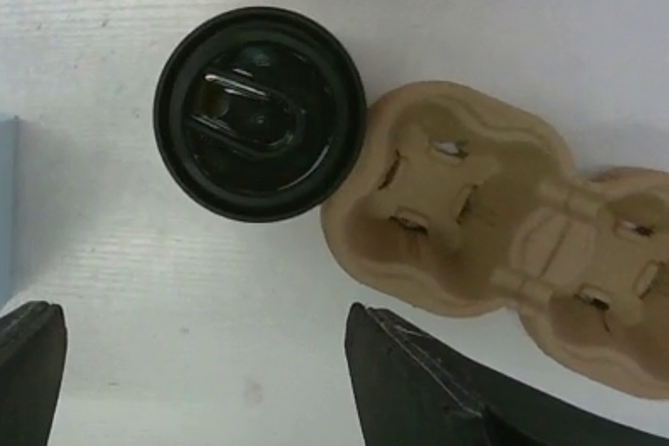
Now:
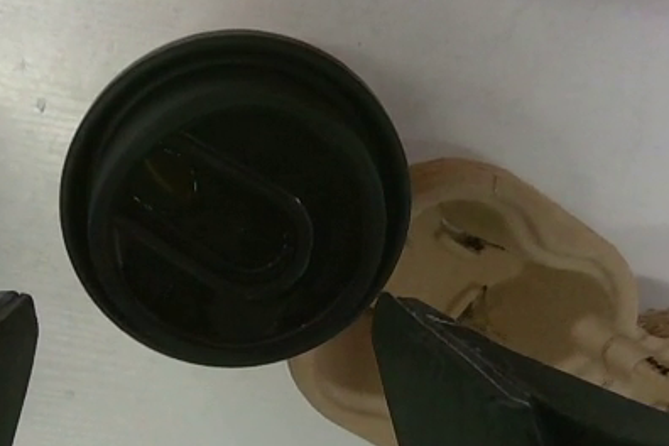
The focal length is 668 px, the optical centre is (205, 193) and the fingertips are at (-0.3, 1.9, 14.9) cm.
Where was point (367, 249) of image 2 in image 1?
[337, 115]
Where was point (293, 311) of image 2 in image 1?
[300, 165]
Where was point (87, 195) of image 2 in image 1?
[168, 115]
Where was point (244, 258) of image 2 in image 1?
[264, 137]
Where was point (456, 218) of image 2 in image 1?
[432, 129]
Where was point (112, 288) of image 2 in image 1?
[190, 165]
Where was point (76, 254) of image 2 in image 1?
[167, 154]
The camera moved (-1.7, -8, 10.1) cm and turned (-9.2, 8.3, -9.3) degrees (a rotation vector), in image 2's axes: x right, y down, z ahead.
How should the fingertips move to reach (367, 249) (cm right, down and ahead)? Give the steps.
Match in image 1: (337, 115)
Lens distortion: small
Corrected for the turn = (337, 115) rotated by (9.2, -8.3, 9.3) degrees = (261, 21)
Disparity in y = 21 - 249 = -228 px
Pixels from centre = 21 - 193 = -172 px
Depth = (focal length · move down - pixels from centre · move ahead) / disparity = (668 · (-8) - (-172) · 10.1) / (-228) = (-5344 - (-1737.2)) / (-228) = -3606.8 / (-228) = 15.8 cm
Right of the camera = (x - centre x) · depth / focal length = (367 - 205) · 15.8 / 668 = 3.8 cm
Down from the camera = (y - centre y) · depth / focal length = (249 - 193) · 15.8 / 668 = 1.3 cm
Offset = (right, down, depth) - fingertips = (3.8, 1.3, 15.8) - (-0.3, 1.9, 14.9) = (4.1, -0.6, 0.9) cm
If I closed now, would that point be between the fingertips? maybe
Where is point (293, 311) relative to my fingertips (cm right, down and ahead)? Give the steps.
Match in image 1: (300, 165)
Lens distortion: small
Corrected for the turn = (300, 165) rotated by (9.2, -8.3, 9.3) degrees = (216, 65)
Disparity in y = 65 - 311 = -246 px
Pixels from centre = 65 - 193 = -128 px
Depth = (focal length · move down - pixels from centre · move ahead) / disparity = (668 · (-8) - (-128) · 10.1) / (-246) = (-5344 - (-1292.8)) / (-246) = -4051.2 / (-246) = 16.5 cm
Right of the camera = (x - centre x) · depth / focal length = (293 - 205) · 16.5 / 668 = 2.2 cm
Down from the camera = (y - centre y) · depth / focal length = (311 - 193) · 16.5 / 668 = 2.9 cm
Offset = (right, down, depth) - fingertips = (2.2, 2.9, 16.5) - (-0.3, 1.9, 14.9) = (2.5, 1.0, 1.6) cm
If I closed now, would that point be between the fingertips? no
